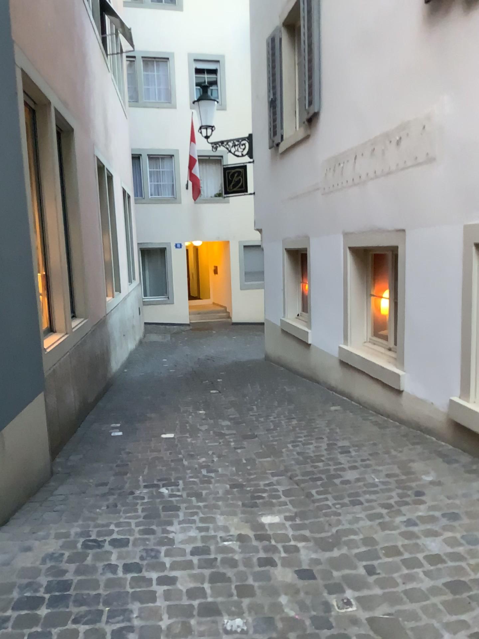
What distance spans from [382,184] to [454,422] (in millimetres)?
2113

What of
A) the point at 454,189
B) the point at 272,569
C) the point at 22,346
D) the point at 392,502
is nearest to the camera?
the point at 272,569

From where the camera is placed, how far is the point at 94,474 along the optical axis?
3.42m

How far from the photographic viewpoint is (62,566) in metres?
2.23

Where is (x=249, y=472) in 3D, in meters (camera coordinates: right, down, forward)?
(0.07, 1.04, 3.46)

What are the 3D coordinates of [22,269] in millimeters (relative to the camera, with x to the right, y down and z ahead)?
(-1278, -254, 3131)

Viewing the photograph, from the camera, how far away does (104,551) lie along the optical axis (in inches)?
92.7

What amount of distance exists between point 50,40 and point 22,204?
2526 millimetres

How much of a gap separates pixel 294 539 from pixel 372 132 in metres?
3.49

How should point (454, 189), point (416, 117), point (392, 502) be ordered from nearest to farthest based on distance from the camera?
point (392, 502)
point (454, 189)
point (416, 117)

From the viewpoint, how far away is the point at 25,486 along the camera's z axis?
2914 mm

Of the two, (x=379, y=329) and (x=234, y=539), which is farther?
(x=379, y=329)

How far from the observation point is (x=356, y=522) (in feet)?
8.74

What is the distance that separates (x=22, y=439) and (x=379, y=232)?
3.35 metres

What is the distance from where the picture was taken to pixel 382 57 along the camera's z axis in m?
4.36

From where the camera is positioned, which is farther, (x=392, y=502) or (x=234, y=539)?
(x=392, y=502)

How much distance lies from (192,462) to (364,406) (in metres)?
1.97

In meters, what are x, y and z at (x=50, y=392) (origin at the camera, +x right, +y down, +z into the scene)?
(-1.39, 0.59, 3.91)

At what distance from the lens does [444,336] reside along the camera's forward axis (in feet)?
12.3

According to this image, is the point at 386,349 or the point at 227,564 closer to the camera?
the point at 227,564

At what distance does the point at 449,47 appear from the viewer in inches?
135

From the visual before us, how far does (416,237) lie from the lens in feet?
13.1

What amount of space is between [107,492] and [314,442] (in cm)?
165
